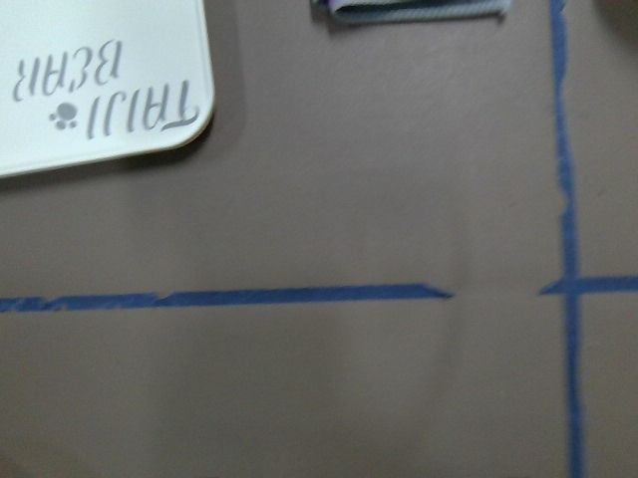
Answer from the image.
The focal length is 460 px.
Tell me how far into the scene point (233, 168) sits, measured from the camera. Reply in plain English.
Seen from the camera, point (233, 168) lies at a depth of 31.0 cm.
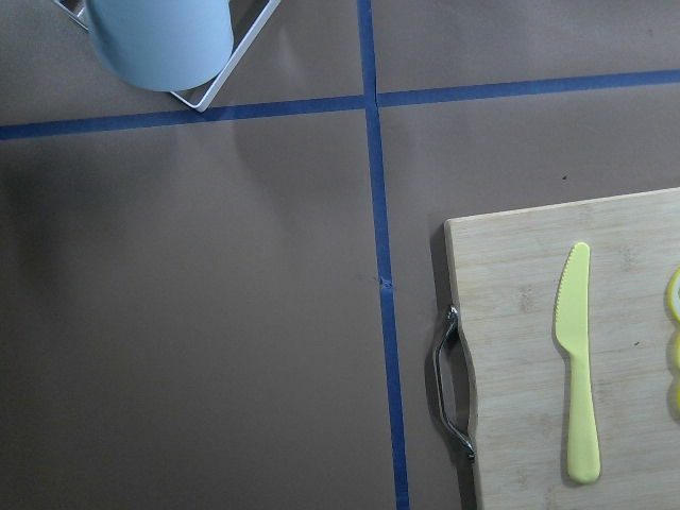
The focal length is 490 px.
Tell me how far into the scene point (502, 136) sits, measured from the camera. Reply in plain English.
Seen from the camera, point (502, 136) lies at a depth of 36.3 cm.
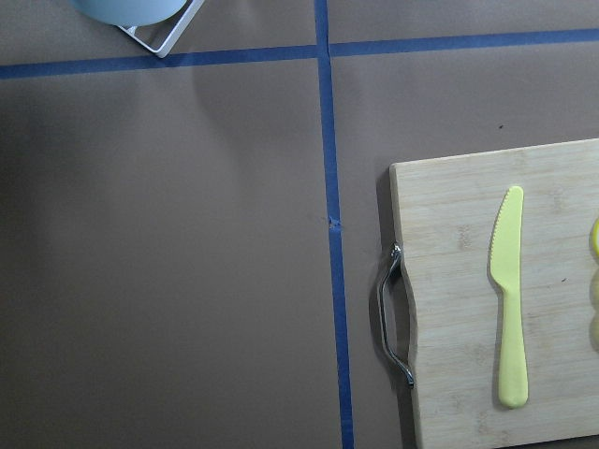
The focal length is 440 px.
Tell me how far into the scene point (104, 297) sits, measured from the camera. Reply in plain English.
Seen from the camera, point (104, 297) lies at a depth of 34.5 cm.
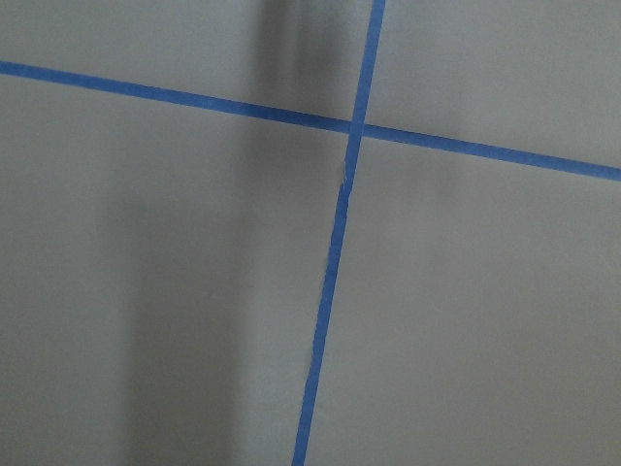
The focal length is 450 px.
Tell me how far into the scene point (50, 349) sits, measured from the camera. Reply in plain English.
Seen from the camera, point (50, 349) lies at a depth of 35.9 cm.
